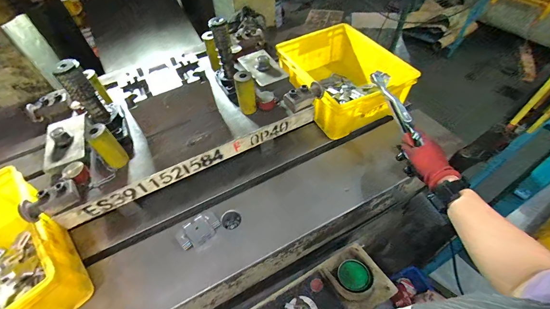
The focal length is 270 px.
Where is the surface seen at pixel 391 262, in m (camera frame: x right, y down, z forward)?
(0.665, 0.620, 1.536)

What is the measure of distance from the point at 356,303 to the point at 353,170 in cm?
30.1

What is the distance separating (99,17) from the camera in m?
1.099

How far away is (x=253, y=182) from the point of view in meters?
0.682

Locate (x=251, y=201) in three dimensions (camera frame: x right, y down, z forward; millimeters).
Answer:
(-55, 113, 631)

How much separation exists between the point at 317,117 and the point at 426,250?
1.123 meters

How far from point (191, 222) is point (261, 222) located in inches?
6.23

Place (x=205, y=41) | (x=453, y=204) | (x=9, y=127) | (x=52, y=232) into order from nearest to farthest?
(x=453, y=204) → (x=52, y=232) → (x=205, y=41) → (x=9, y=127)

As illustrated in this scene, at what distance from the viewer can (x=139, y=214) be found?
2.064ft

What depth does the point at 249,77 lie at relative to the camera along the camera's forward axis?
581 mm

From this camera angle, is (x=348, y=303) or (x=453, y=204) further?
(x=348, y=303)

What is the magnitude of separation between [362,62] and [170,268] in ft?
2.638

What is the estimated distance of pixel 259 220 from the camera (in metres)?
0.616

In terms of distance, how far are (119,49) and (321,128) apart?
0.978 m

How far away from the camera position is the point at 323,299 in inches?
23.92

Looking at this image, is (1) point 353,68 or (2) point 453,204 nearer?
(2) point 453,204

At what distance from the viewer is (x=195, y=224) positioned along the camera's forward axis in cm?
59.2

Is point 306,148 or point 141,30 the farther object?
point 141,30

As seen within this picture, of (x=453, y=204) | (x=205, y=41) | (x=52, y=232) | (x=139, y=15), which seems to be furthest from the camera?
(x=139, y=15)

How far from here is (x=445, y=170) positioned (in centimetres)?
50.5

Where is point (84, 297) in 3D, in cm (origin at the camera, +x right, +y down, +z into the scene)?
(-37.3, 28.0, 50.9)

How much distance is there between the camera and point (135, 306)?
52.1 cm
